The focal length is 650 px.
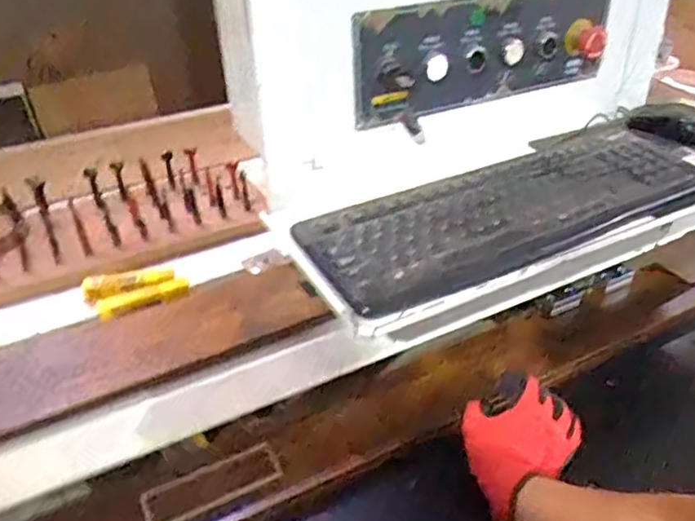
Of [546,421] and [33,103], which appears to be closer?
[546,421]

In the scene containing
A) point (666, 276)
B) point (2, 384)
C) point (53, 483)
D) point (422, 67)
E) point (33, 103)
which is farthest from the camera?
point (33, 103)

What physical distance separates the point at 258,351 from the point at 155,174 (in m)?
0.42

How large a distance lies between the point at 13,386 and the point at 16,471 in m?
0.09

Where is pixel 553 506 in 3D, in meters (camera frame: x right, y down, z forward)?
(0.165, 0.197, 0.502)

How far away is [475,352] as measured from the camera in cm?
74.0

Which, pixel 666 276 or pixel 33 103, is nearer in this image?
pixel 666 276

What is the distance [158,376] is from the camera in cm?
58.6

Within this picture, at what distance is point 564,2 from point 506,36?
0.547 ft

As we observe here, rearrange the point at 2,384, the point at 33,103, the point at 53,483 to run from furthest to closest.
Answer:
the point at 33,103 → the point at 2,384 → the point at 53,483

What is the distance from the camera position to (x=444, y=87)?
2.462ft

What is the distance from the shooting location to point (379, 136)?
2.416ft

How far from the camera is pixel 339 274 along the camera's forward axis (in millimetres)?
567

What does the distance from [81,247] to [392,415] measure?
41.2cm

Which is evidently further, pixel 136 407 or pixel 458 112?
pixel 458 112

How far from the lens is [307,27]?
65.6 cm

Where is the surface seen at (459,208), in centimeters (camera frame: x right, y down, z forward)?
(11.1, -5.1, 63.0)

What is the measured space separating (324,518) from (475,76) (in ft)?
1.71

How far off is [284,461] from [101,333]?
0.729 ft

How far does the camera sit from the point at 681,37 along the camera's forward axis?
1.15 meters

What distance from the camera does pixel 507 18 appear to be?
0.73m

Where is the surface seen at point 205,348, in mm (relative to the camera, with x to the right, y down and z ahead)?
(-129, 81, 601)

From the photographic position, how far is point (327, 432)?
26.80 inches
